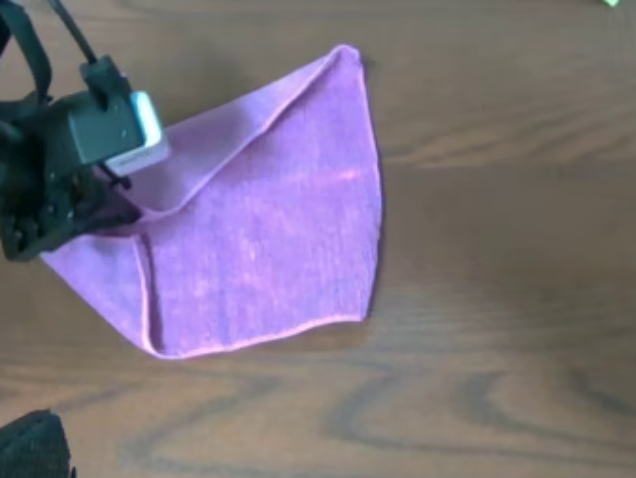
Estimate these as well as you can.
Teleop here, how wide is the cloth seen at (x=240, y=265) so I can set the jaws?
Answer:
Approximately 25.4 centimetres.
